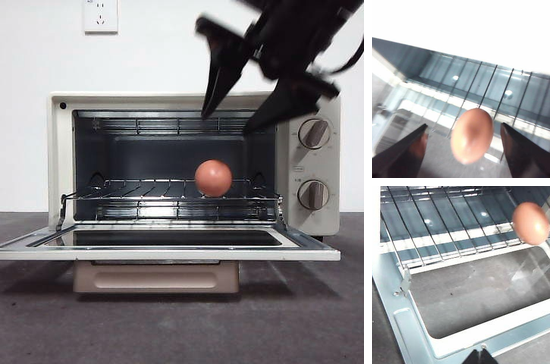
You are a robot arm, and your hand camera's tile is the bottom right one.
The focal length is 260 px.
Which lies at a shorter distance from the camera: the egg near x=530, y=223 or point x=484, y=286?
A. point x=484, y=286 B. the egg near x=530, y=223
B
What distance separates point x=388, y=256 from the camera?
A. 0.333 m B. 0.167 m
A
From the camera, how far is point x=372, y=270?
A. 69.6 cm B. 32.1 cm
B
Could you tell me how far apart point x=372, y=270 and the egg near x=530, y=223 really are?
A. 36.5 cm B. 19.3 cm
B
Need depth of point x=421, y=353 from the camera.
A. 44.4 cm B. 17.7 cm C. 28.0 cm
C
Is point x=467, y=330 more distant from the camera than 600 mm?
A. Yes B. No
B
